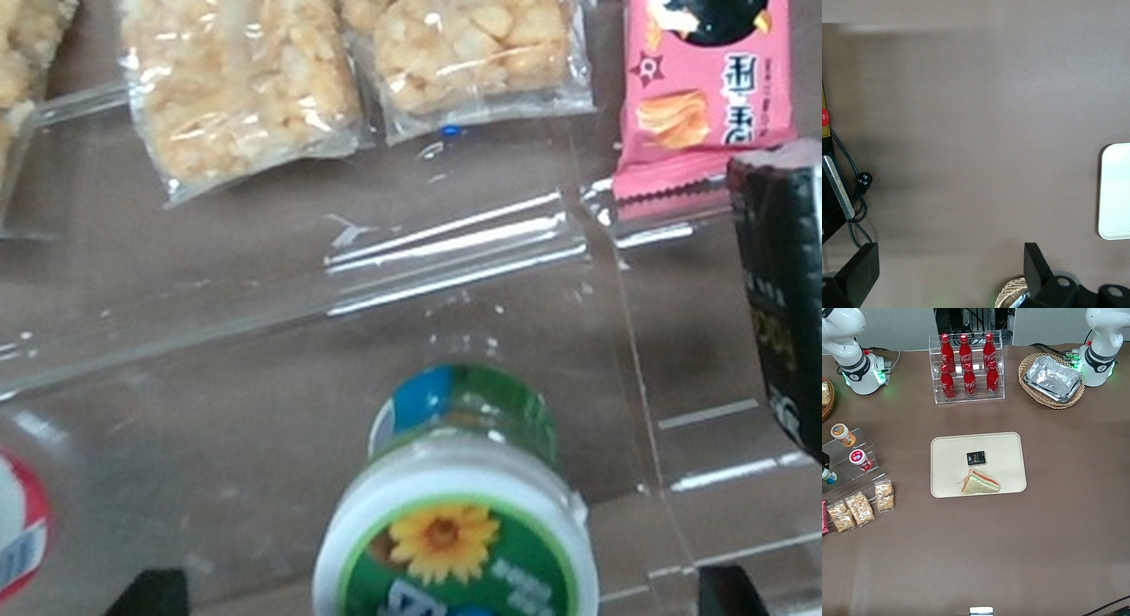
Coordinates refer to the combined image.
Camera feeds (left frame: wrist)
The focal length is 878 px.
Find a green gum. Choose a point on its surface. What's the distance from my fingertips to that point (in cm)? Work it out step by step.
Where the fingertips would meet: pixel (452, 576), depth ~ 15.5 cm
Green gum: pixel (455, 578), depth ~ 16.4 cm
Forward = object depth - fingertip depth = 16.4 - 15.5 = 0.9 cm
Right of the fingertips ~ 0.0 cm
Down from the fingertips ~ 0.3 cm
Total distance = sqrt(forward**2 + right**2 + down**2) = sqrt(0.9**2 + 0.0**2 + 0.3**2) = 0.9 cm
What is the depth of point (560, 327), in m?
0.329
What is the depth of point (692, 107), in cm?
25.7
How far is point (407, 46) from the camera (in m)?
0.264
